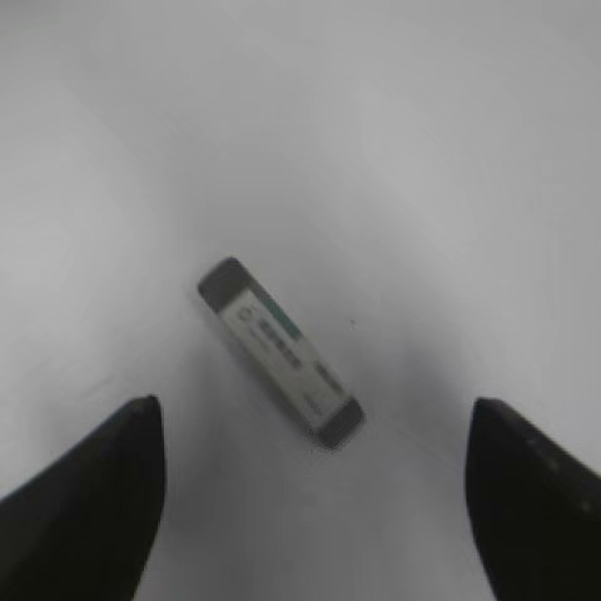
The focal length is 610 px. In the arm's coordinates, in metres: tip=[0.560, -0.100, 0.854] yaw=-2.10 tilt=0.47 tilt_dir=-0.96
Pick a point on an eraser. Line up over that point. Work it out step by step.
Eraser: pixel (282, 352)
Spot straight below the gripper: (262, 405)
Gap right in the picture ≈ 0.004 m
Gap up in the picture ≈ 0.017 m
Picture right, in the arm's axes = (cos(yaw), sin(yaw)) = (cos(-2.10), sin(-2.10)) = (-0.505, -0.863)
Picture up, in the arm's axes = (-sin(yaw), cos(yaw)) = (0.863, -0.505)
Move = gap right × picture right + gap up × picture up = 0.004 × (-0.505, -0.863) + 0.017 × (0.863, -0.505) = (0.013, -0.012) m
Goal = tip + move = (0.560, -0.100) + (0.013, -0.012) = (0.573, -0.112) m
Distance to move = √(0.013² + (-0.012)²) = 0.018 m
Lined up already (within 0.02 m)? 0.018 < 0.02, so yes
